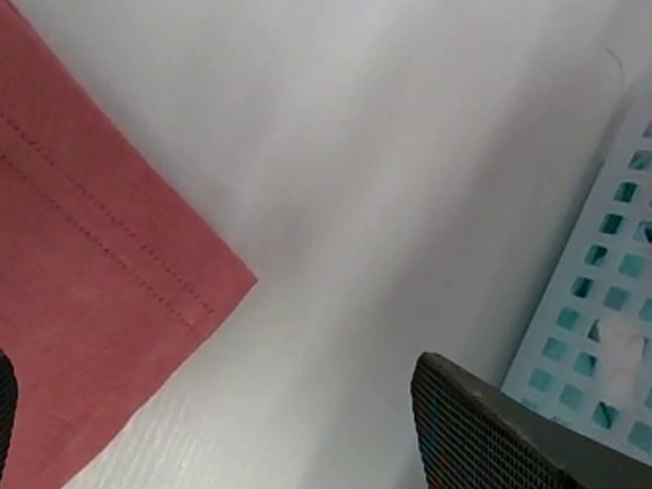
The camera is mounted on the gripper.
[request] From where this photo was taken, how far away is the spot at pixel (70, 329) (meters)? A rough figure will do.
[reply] approx. 0.17 meters
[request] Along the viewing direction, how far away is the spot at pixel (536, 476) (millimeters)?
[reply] approx. 95 millimeters
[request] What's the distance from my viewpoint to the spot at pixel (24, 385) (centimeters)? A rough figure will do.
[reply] approx. 17 centimeters
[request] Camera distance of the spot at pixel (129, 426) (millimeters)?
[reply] approx. 191 millimeters
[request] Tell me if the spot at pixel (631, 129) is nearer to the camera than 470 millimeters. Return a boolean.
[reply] true
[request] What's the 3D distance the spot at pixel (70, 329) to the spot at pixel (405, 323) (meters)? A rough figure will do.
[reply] approx. 0.11 meters
